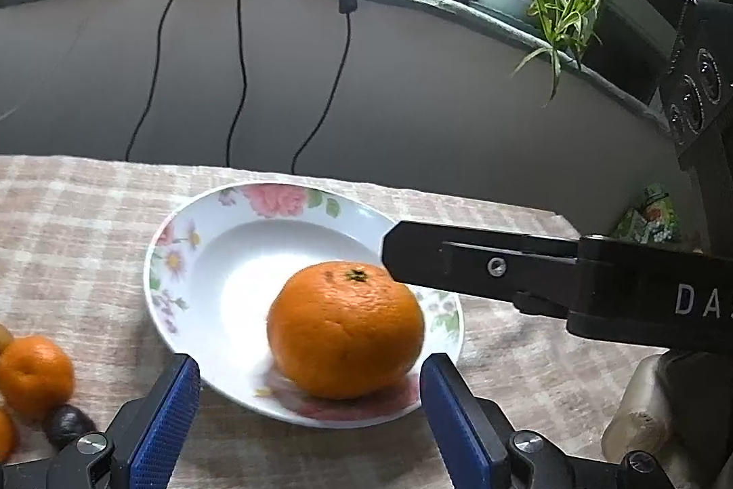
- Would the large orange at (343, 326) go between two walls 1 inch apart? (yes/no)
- No
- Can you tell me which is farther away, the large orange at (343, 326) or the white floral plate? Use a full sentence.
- Of the large orange at (343, 326) and the white floral plate, the more remote from the camera is the white floral plate.
